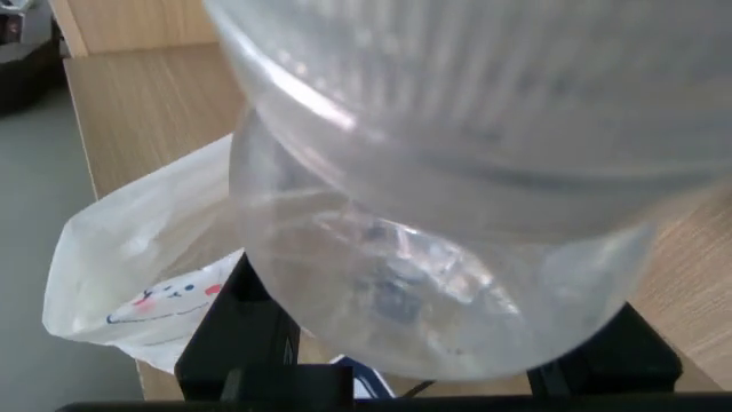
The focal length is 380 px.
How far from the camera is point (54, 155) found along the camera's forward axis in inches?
52.08

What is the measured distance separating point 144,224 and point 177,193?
0.037m

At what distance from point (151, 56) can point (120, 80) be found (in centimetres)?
8.4

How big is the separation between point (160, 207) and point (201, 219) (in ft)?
0.160

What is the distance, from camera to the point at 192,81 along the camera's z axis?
0.585 m

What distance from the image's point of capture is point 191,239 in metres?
0.358

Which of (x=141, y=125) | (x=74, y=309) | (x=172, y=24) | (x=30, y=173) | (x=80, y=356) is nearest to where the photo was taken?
(x=74, y=309)

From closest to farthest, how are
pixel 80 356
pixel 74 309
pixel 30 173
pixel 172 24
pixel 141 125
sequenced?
pixel 74 309 → pixel 141 125 → pixel 172 24 → pixel 80 356 → pixel 30 173

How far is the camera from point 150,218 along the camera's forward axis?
0.312 meters

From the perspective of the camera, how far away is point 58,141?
4.493 feet

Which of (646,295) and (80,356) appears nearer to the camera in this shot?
(646,295)

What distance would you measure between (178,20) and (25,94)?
1192mm

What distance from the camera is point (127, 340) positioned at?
0.880 feet

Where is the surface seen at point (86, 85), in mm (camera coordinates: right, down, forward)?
(-401, -171, 533)

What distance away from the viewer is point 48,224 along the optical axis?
1.154m

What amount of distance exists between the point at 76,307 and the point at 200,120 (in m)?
0.320

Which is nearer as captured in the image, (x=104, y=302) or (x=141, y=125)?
(x=104, y=302)

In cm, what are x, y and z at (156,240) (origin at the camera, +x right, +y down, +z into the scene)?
(-17.6, 3.1, 31.2)

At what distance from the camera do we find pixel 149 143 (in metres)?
0.475

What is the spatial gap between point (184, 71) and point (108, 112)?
0.478ft

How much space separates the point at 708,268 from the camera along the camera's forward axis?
1.179 feet

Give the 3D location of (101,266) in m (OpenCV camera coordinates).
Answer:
(-0.205, 0.048, 0.288)

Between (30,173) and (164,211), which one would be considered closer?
(164,211)
